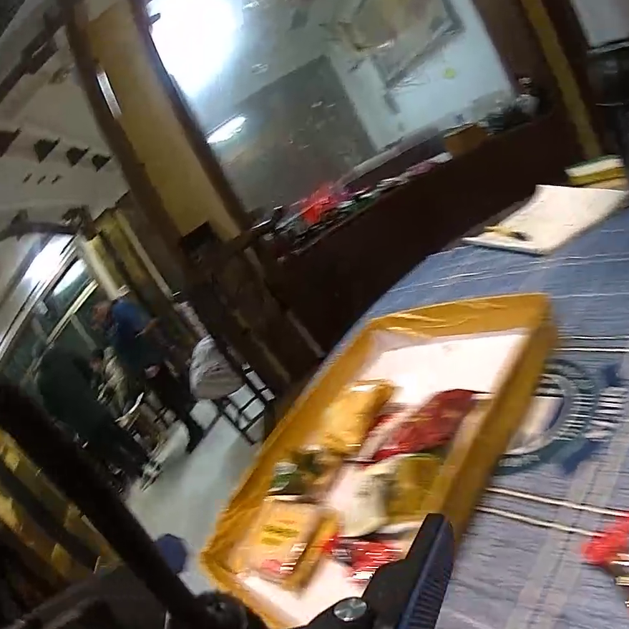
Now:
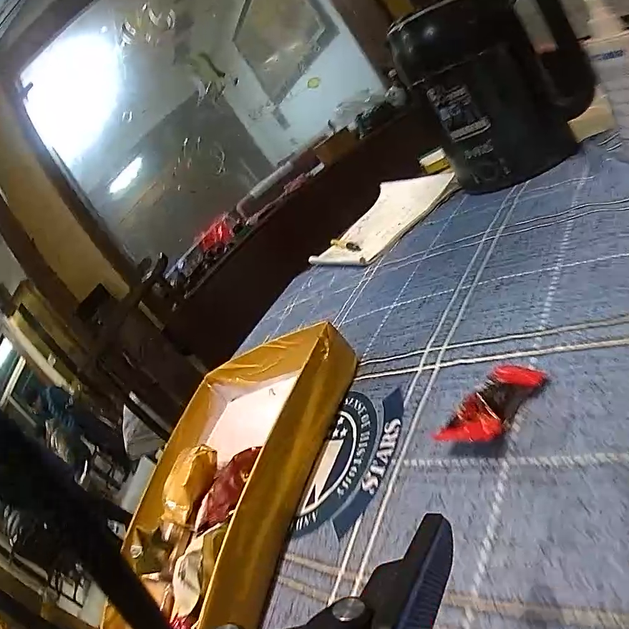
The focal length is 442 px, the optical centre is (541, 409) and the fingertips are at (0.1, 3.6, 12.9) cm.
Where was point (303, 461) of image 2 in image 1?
[516, 410]
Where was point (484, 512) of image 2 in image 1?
out of view
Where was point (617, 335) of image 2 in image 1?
out of view
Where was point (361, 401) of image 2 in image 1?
[572, 367]
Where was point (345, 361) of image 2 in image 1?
[552, 332]
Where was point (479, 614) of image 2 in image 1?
out of view
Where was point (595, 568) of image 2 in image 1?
out of view
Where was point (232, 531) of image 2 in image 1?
[458, 458]
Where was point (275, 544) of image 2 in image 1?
[484, 478]
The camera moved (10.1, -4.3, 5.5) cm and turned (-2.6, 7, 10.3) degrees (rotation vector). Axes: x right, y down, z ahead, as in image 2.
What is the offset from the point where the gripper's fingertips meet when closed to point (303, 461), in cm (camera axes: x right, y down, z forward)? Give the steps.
In image 1: (516, 410)
Lens distortion: too large to triangulate
Estimated depth ≈ 25.6 cm
Right of the camera ≈ -15.5 cm
Down from the camera ≈ 3.4 cm
From the fingertips = (right, down, depth) - fingertips = (-15.5, 3.4, 25.6) - (0.1, 3.6, 12.9) = (-15.6, -0.2, 12.7) cm
Would the fingertips close on that exact spot? no
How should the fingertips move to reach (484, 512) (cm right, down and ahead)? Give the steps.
In image 1: out of view, so can't triangulate
Estimated depth ≈ 19.6 cm
Right of the camera = (x - centre x) × depth / focal length = (484 - 541) × 19.6 / 442 = -2.5 cm
Down from the camera = (y - centre y) × depth / focal length = (512 - 409) × 19.6 / 442 = 4.6 cm
From the fingertips = (right, down, depth) - fingertips = (-2.5, 4.6, 19.6) - (0.1, 3.6, 12.9) = (-2.6, 1.0, 6.7) cm
Would the fingertips close on that exact spot? no
